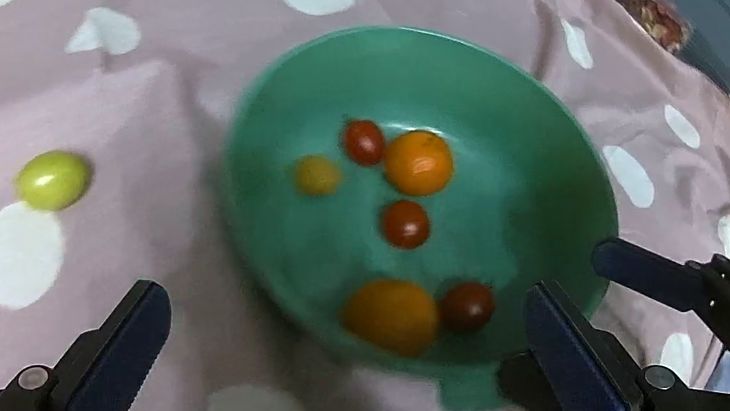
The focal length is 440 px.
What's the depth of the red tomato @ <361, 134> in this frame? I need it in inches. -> Looks like 11.3 inches.
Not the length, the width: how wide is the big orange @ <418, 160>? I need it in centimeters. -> 4.2 centimeters
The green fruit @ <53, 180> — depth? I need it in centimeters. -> It's roughly 21.9 centimeters from the lens.
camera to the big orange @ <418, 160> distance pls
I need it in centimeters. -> Roughly 26.4 centimeters from the viewpoint.
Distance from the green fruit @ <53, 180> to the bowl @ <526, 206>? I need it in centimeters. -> Straight line: 29.8 centimeters.
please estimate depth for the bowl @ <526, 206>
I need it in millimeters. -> Roughly 279 millimeters from the viewpoint.
